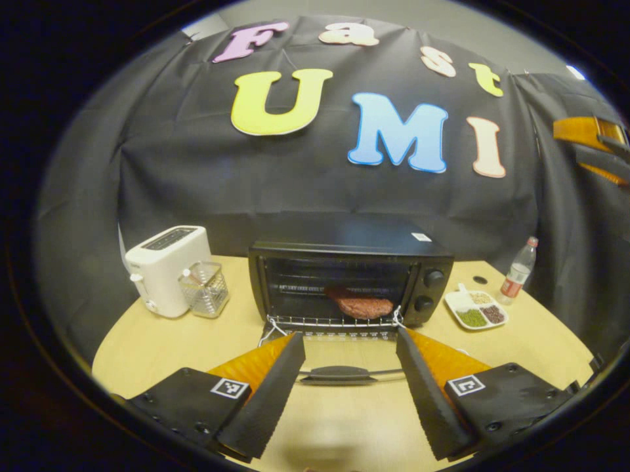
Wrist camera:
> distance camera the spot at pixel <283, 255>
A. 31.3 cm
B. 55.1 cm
A
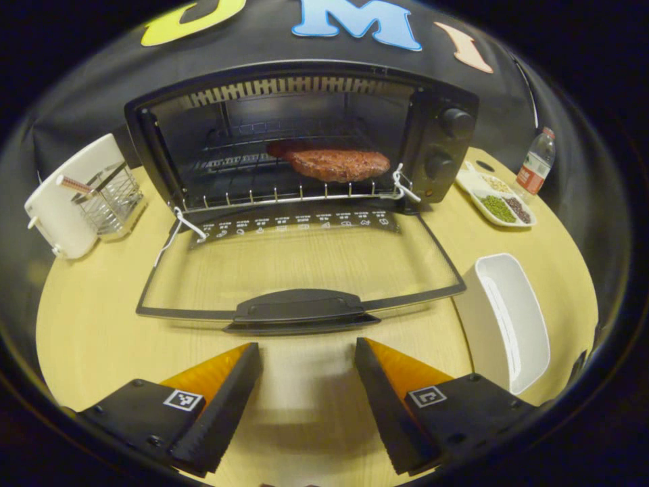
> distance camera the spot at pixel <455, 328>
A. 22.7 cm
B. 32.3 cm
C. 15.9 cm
C
